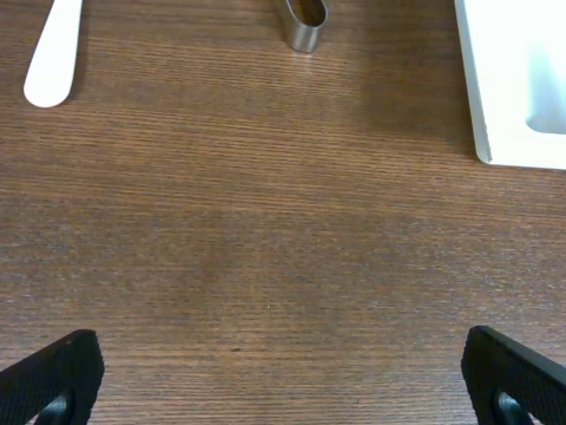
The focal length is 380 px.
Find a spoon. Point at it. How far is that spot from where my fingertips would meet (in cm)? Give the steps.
Where the fingertips would meet: at (281, 349), depth ≈ 9.5 cm
Spoon: at (54, 57), depth ≈ 19.9 cm
Ahead = object depth - fingertip depth = 19.9 - 9.5 = 10.4 cm
Right of the fingertips ≈ -12.0 cm
Down from the fingertips ≈ -11.6 cm
Distance = √(ahead² + right² + down²) = √(10.4² + (-12.0)² + (-11.6)²) = 19.7 cm
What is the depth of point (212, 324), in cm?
16.9
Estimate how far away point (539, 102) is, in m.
0.217
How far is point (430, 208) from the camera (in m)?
0.195
